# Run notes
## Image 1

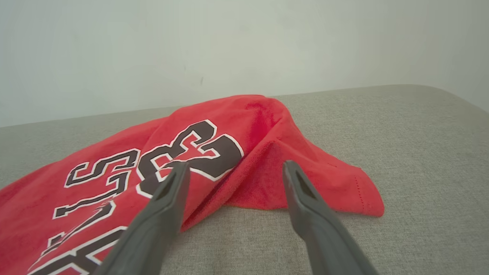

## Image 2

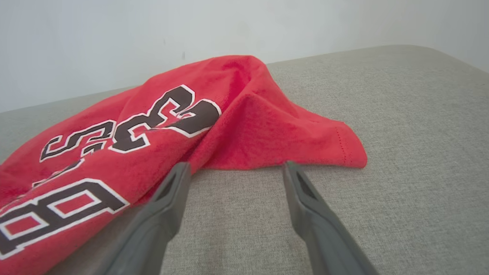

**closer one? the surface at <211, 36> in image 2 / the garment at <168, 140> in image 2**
the garment at <168, 140> in image 2

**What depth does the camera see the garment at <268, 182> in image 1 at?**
18cm

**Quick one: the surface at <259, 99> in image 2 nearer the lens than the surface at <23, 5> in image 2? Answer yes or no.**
yes

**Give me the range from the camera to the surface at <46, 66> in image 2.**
57cm

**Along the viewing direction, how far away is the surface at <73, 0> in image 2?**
51cm

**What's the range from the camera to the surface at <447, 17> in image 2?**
53cm

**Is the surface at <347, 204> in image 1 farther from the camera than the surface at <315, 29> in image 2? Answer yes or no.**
no

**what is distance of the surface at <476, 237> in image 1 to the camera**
15cm

